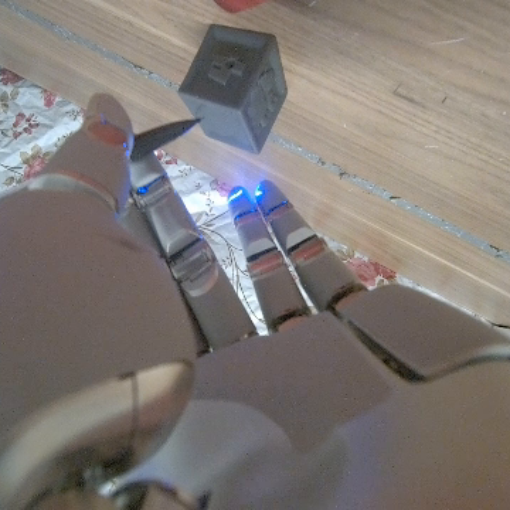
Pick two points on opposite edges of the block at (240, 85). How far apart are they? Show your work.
Actual size ~ 7.4 cm
Endpoints: (192, 62), (283, 106)
Size in the image = sqrt((283 - 192)**2 + (106 - 62)**2) = 101 px
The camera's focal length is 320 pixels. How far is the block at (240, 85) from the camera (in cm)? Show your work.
Distance from the camera = focal length * actual size / size in the image = 320 * 7.4 / 101 = 23.4 cm
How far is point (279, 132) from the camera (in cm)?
32.3
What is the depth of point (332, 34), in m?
0.188
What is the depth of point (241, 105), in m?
0.210
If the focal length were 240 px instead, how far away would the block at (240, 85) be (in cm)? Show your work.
Distance from the camera = focal length * actual size / size in the image = 240 * 7.4 / 101 = 17.6 cm
